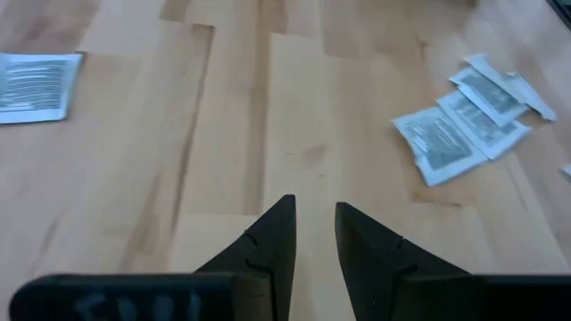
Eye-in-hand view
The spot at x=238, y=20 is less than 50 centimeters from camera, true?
Yes.
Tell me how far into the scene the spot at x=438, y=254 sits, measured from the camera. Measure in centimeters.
15.6 centimeters.
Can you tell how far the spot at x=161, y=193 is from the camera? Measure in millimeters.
151 millimeters.
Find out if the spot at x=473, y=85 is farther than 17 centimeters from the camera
Yes.
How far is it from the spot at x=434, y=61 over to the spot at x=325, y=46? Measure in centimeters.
9.4 centimeters.
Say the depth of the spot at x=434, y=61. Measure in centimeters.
24.2 centimeters.
